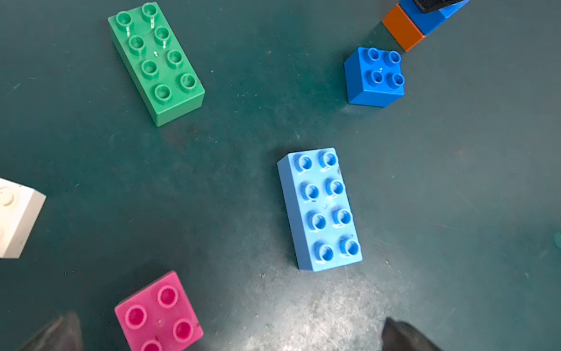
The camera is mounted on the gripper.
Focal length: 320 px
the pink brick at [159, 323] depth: 5.6 in
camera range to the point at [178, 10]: 7.9 in
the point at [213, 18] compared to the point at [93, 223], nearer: the point at [93, 223]
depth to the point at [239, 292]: 7.0 in
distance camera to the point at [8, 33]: 6.3 in
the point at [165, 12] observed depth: 7.8 in
